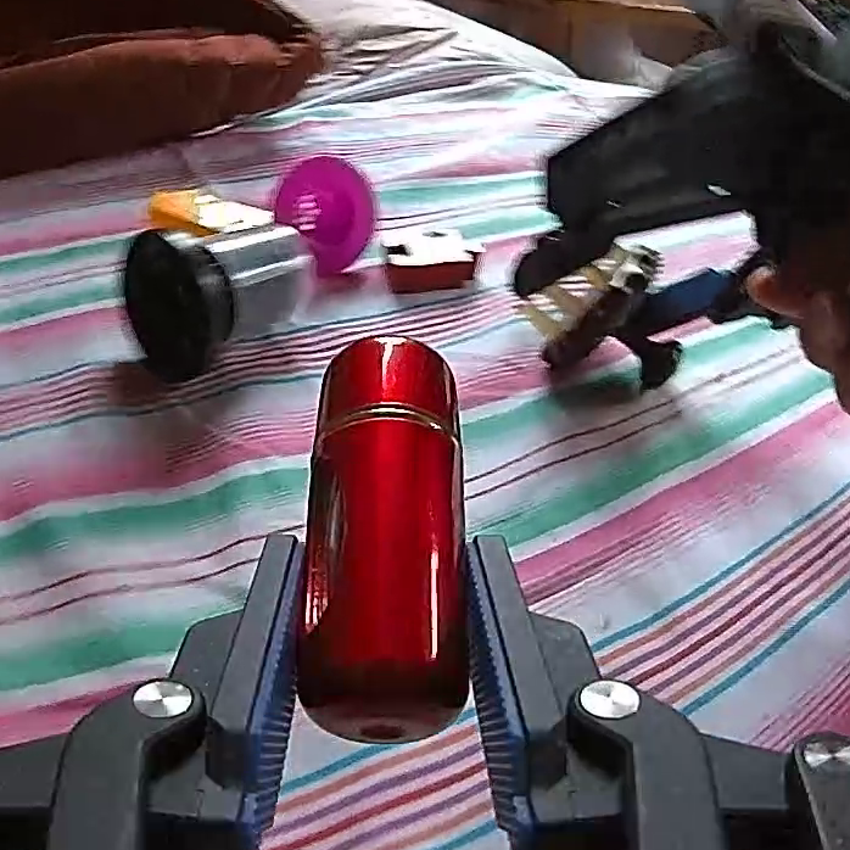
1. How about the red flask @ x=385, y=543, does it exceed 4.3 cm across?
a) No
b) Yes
a
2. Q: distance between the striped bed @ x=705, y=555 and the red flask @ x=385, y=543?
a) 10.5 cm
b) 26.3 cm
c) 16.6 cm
c
